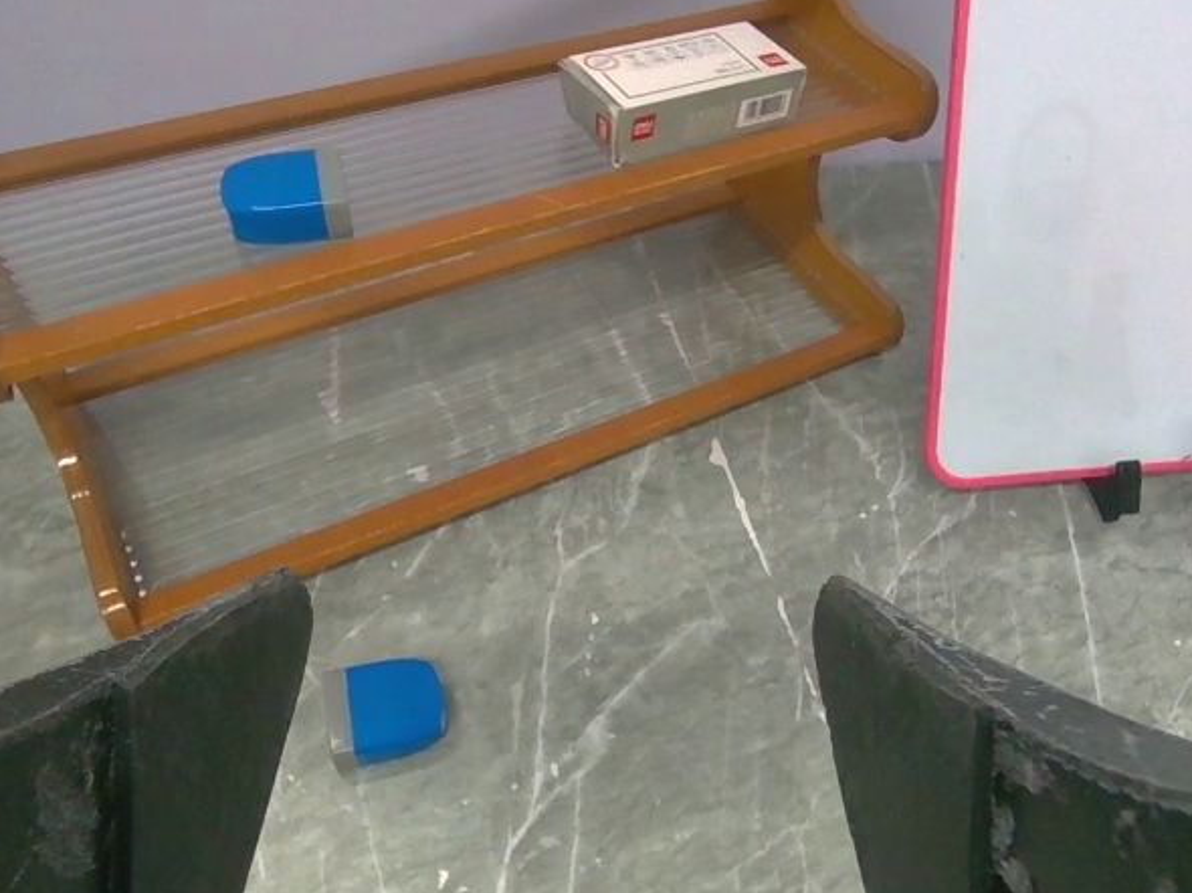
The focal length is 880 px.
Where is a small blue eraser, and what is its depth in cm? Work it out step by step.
Location: (392, 710)
Endpoints: (330, 723), (449, 699)
Size in pixels = sqrt((449 - 330)^2 + (723 - 699)^2) = 121 px
Actual size ≈ 5.4 cm
Depth = focal length * actual size / size in pixels = 880 * 5.4 / 121 = 39.3 cm
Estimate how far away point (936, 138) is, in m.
0.727
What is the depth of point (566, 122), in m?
0.456
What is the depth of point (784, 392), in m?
0.566
